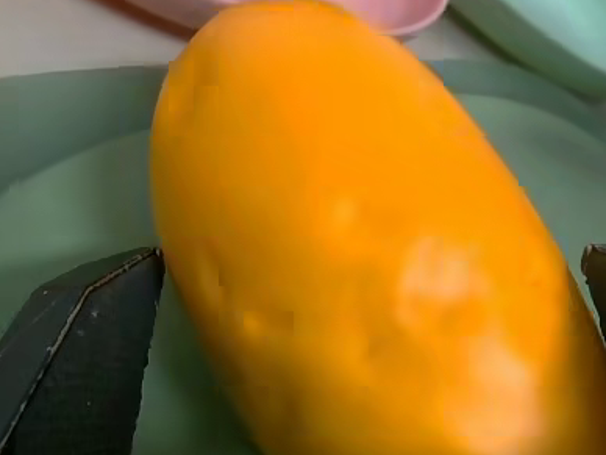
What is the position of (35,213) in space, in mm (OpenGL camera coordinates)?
(-50, 3, -117)

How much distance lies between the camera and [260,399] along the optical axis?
79 millimetres

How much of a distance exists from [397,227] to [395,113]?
0.019 meters

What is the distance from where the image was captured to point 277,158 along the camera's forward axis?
0.082 m

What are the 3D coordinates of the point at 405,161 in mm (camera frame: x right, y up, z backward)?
(14, 9, -83)

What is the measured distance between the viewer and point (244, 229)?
0.267 ft

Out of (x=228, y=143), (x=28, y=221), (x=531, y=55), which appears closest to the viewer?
(x=228, y=143)

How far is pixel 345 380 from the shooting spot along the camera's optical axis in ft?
0.239

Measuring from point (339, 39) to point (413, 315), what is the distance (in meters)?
0.046

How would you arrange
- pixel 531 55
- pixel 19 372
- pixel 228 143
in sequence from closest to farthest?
1. pixel 19 372
2. pixel 228 143
3. pixel 531 55

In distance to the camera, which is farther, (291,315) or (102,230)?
(102,230)

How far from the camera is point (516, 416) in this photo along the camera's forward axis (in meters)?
0.072

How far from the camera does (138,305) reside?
88 mm

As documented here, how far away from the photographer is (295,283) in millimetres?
77

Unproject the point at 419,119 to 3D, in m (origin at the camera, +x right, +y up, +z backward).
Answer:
(0.017, 0.016, -0.088)

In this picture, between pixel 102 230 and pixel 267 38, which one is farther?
pixel 102 230

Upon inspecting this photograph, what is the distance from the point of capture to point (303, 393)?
2.92 inches

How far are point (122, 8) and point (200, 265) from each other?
0.109 meters

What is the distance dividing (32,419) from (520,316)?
0.057 m

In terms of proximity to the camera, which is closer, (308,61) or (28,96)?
(308,61)

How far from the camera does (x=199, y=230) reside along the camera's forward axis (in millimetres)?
87

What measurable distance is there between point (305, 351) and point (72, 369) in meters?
0.027
